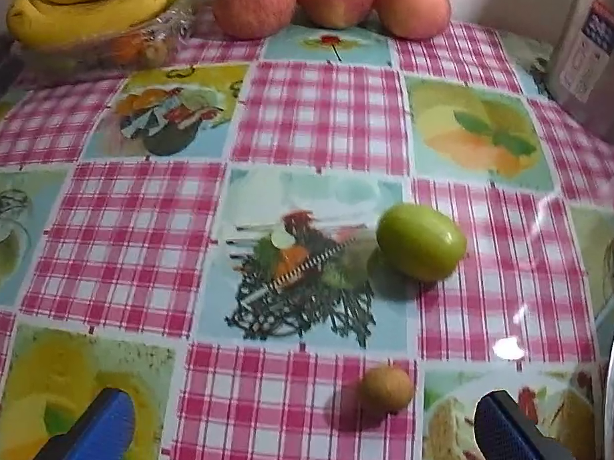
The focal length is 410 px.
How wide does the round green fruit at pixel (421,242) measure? Approx. 47 mm
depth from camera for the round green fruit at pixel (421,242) Approx. 202 mm
